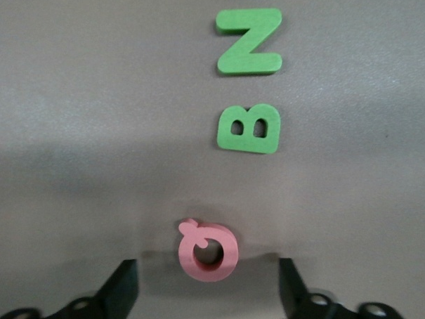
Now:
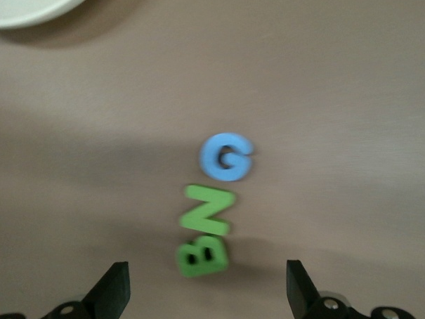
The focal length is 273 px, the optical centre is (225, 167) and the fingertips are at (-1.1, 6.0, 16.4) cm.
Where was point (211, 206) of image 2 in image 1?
[255, 33]
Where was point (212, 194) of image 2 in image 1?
[253, 16]
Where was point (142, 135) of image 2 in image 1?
out of view
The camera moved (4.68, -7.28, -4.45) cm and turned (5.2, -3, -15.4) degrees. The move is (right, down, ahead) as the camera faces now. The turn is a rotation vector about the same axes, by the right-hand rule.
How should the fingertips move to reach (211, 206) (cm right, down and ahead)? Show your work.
Same point in image 1: (255, 33)
Lens distortion: small
Without the rotation = (255, 33) rotated by (-5.2, 3, 15.4) degrees = (298, 75)
Shift in y = 75 - 206 = -131 px
Pixels from centre = 75 - 167 = -92 px
Depth = (focal length * move down - pixels from centre * move ahead) / shift = (273 * (-7.28) - (-92) * (-4.45)) / (-131) = (-1987.44 - 409.4) / (-131) = -2396.84 / (-131) = 18.3 cm
Right of the camera = (x - centre x) * depth / focal length = (211 - 225) * 18.3 / 273 = -0.9 cm
Down from the camera = (y - centre y) * depth / focal length = (206 - 167) * 18.3 / 273 = 2.6 cm
From the fingertips = (right, down, depth) - fingertips = (-0.9, 2.6, 18.3) - (-1.1, 6.0, 16.4) = (0.2, -3.4, 1.9) cm
Between the fingers? no
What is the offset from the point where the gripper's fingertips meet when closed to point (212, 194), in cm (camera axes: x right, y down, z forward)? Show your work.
Same point in image 1: (253, 16)
Lens distortion: small
Without the rotation = (253, 16) rotated by (-5.2, 3, 15.4) degrees = (301, 59)
Shift in y = 59 - 194 = -135 px
Pixels from centre = 59 - 167 = -108 px
Depth = (focal length * move down - pixels from centre * move ahead) / shift = (273 * (-7.28) - (-108) * (-4.45)) / (-135) = (-1987.44 - 480.6) / (-135) = -2468.04 / (-135) = 18.3 cm
Right of the camera = (x - centre x) * depth / focal length = (212 - 225) * 18.3 / 273 = -0.9 cm
Down from the camera = (y - centre y) * depth / focal length = (194 - 167) * 18.3 / 273 = 1.8 cm
From the fingertips = (right, down, depth) - fingertips = (-0.9, 1.8, 18.3) - (-1.1, 6.0, 16.4) = (0.2, -4.2, 1.9) cm
Between the fingers? no
